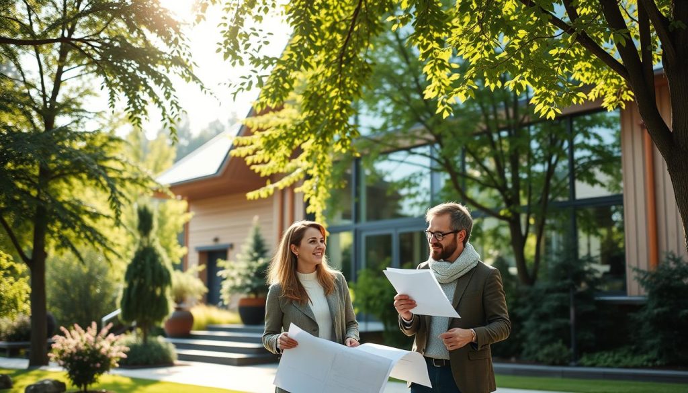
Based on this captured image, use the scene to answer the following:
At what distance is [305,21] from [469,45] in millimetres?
1630

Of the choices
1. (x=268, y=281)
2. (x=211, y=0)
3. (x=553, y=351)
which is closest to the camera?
(x=268, y=281)

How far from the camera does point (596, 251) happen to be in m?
13.4

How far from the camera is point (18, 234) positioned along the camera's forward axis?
1012cm

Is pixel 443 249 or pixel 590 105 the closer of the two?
pixel 443 249

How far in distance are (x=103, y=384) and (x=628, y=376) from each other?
26.9 feet

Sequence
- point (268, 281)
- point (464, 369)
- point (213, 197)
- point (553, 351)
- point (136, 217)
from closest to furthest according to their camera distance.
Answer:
point (464, 369) → point (268, 281) → point (553, 351) → point (136, 217) → point (213, 197)

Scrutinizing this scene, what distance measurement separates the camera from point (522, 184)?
13383mm

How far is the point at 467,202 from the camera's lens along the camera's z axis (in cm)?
1359

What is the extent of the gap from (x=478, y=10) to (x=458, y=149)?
22.2 ft

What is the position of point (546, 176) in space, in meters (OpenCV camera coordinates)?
(4.09, -0.41, 13.34)

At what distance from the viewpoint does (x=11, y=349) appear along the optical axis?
48.9 feet

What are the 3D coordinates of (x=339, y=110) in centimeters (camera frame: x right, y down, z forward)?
(-5, -101, 773)

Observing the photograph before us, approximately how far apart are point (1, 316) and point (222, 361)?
610 centimetres

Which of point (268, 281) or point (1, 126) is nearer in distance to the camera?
point (268, 281)

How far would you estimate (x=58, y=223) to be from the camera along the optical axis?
10156 mm

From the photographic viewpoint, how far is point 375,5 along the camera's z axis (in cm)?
731

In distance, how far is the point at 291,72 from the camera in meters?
7.11

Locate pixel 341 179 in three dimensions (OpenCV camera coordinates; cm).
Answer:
(-6, -43, 1625)

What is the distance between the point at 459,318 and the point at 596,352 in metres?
9.63

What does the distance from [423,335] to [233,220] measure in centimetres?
1853

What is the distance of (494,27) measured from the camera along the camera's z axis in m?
5.30

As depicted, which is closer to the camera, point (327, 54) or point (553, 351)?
point (327, 54)
